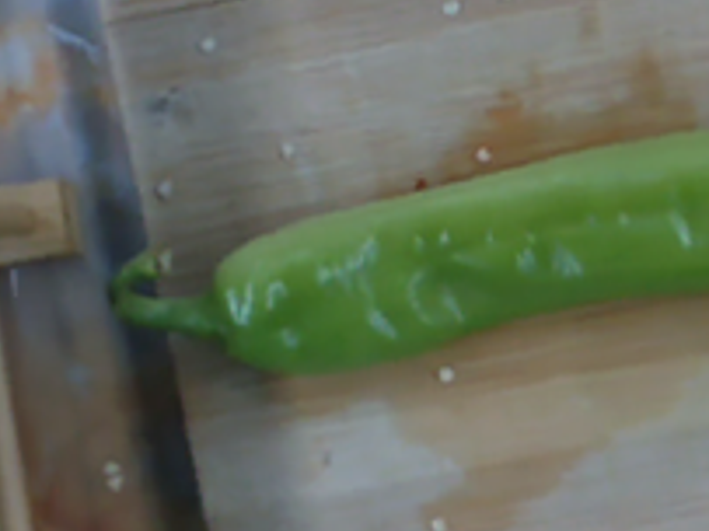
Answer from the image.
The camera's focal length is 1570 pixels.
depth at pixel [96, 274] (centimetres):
47
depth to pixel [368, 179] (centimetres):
44
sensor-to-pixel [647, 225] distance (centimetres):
40
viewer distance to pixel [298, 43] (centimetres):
44
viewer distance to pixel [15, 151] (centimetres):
47
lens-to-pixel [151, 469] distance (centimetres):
47
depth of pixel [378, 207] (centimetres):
42
